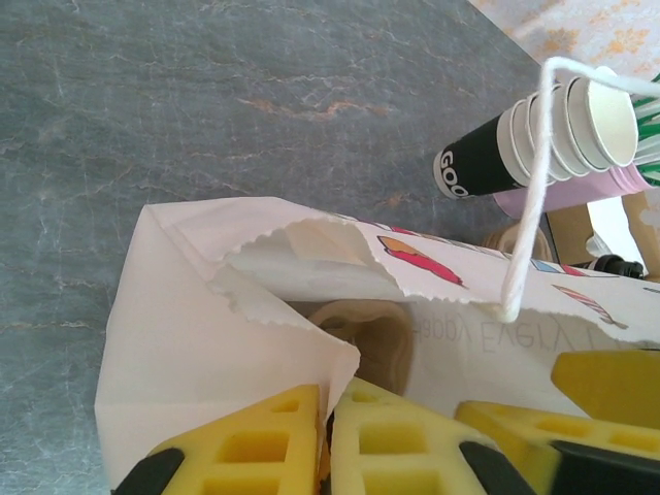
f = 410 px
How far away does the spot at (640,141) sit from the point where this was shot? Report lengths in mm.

It's roughly 393 mm from the lens.

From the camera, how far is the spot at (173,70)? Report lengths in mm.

The camera is 321 mm from the spot at (173,70).

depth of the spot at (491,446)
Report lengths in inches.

The depth is 2.4 in.

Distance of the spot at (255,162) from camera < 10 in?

no

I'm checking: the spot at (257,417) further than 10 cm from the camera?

no

